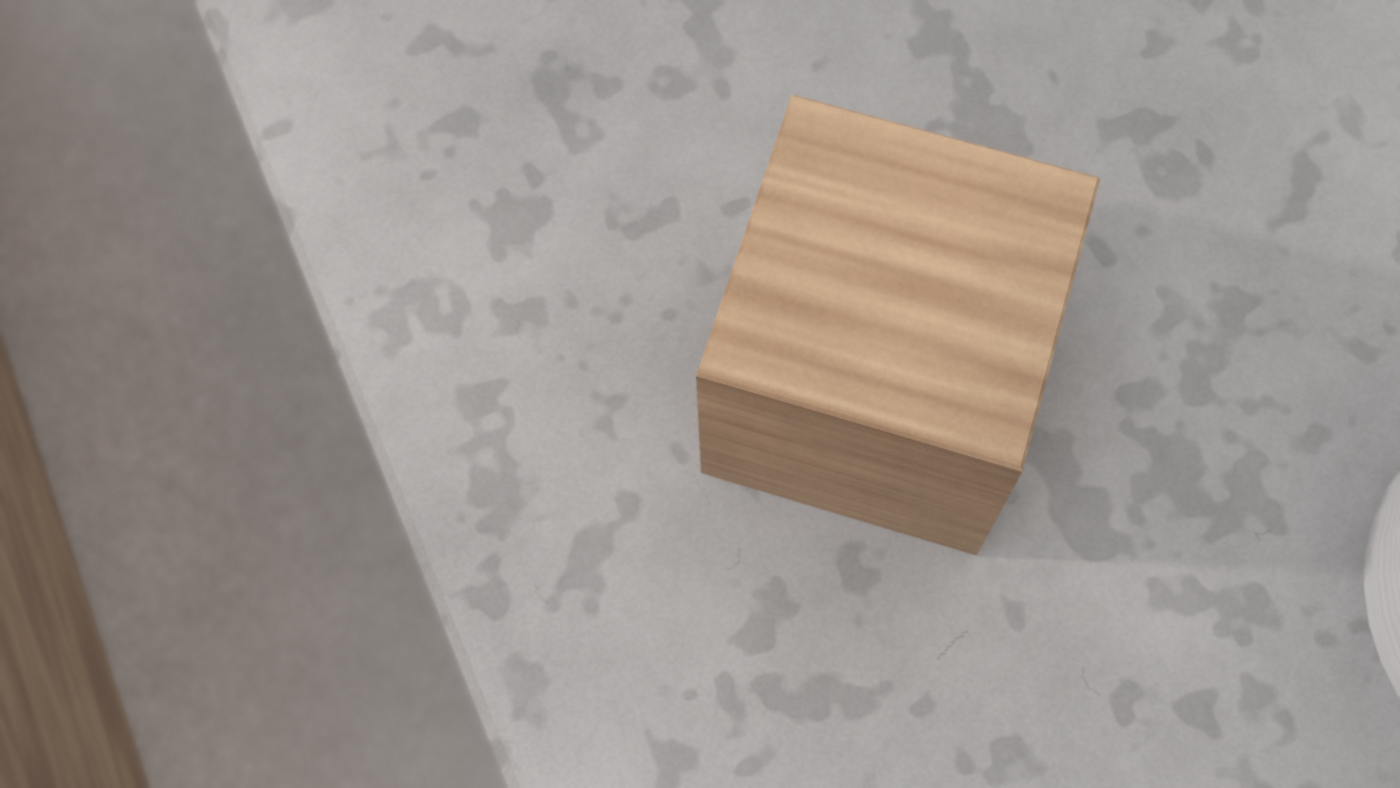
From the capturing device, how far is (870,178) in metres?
0.248

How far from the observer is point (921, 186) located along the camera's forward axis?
0.247 meters

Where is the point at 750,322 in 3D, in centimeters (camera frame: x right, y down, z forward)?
(0.7, -1.0, 24.0)

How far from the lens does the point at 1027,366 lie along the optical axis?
23.8 cm

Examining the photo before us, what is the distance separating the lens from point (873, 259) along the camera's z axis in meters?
0.243

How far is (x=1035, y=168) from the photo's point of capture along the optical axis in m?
0.248

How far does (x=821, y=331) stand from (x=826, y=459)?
24 mm

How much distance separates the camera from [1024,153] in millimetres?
301

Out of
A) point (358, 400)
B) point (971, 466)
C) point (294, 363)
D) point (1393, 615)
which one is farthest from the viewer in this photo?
point (294, 363)

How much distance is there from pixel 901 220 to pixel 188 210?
998 millimetres

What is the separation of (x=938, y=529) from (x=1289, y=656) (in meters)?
0.059

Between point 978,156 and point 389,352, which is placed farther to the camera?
point 389,352

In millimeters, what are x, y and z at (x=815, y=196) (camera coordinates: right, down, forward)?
(17, -28, 247)

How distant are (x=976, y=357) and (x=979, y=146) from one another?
3.3 cm

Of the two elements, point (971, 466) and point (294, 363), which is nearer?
point (971, 466)

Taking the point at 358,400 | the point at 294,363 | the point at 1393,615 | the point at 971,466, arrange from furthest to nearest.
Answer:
the point at 294,363, the point at 358,400, the point at 1393,615, the point at 971,466

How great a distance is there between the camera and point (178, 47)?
1208 millimetres

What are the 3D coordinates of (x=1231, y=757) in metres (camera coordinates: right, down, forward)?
(0.082, 0.056, 0.265)

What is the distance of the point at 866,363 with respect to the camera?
238 mm

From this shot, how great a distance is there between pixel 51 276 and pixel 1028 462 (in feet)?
3.280

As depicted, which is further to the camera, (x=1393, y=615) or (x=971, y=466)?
(x=1393, y=615)

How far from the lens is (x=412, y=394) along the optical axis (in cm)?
28.7
